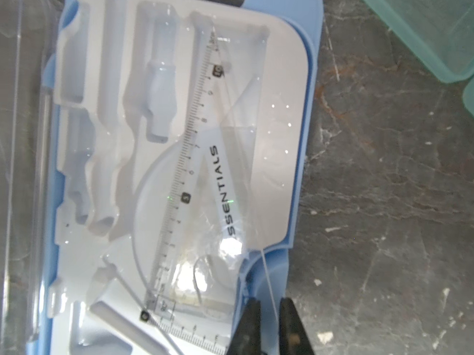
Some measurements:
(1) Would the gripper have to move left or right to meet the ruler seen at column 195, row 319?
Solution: Left
